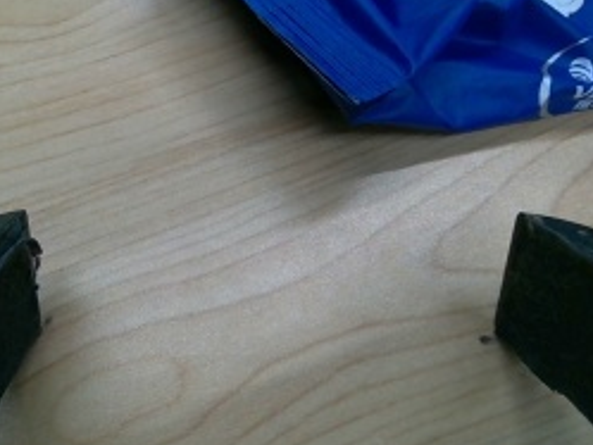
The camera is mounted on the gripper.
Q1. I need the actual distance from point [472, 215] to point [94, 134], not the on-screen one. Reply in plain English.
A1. About 8.5 cm apart.

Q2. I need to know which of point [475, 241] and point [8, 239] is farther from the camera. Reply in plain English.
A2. Probably point [475, 241].

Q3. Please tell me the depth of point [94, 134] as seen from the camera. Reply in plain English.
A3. It's roughly 11.3 cm from the lens.

